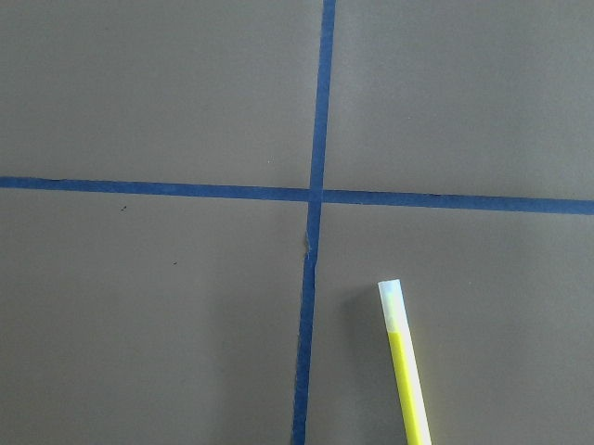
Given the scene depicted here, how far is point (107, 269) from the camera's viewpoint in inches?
13.86

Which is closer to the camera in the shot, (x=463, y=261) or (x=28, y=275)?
(x=463, y=261)

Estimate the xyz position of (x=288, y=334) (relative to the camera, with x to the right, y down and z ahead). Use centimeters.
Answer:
(-0.7, 8.5, 32.4)

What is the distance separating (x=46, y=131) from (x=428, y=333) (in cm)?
35.7

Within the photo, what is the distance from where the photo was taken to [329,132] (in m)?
0.334

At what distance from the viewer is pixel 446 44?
0.327 metres

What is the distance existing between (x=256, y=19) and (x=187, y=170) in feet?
0.450

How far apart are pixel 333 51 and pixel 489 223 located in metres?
0.178

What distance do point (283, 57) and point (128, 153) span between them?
151 mm

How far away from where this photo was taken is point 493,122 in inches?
12.43

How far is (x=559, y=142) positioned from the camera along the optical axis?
1.008 feet

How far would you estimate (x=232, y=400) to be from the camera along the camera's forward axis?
32.5cm

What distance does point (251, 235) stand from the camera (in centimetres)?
33.6

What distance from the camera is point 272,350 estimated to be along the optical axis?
324mm

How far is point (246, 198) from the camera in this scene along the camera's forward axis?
34.0 centimetres

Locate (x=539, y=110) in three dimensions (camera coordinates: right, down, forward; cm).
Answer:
(17.6, -8.0, 31.2)

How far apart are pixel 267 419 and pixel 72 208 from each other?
0.235 metres

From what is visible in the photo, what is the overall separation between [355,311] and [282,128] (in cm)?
15.3

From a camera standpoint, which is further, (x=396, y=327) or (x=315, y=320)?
(x=315, y=320)

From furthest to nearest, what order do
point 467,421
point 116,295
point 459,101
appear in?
1. point 116,295
2. point 459,101
3. point 467,421

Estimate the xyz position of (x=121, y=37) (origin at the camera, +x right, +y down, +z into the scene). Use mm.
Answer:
(-154, -160, 372)

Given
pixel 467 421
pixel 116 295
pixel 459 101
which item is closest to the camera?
pixel 467 421
